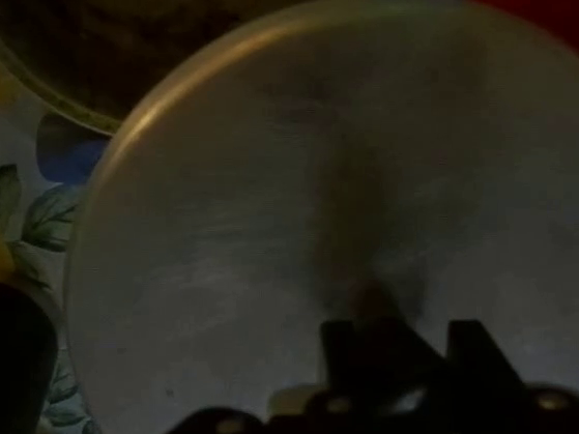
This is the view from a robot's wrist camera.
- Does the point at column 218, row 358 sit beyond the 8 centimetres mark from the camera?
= yes
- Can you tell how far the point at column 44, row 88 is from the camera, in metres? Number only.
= 0.297
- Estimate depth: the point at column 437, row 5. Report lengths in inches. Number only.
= 6.1
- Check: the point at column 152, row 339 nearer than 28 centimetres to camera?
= yes
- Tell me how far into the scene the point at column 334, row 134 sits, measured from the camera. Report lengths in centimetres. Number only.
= 16.1
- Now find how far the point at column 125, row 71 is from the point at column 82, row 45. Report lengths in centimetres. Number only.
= 2.2
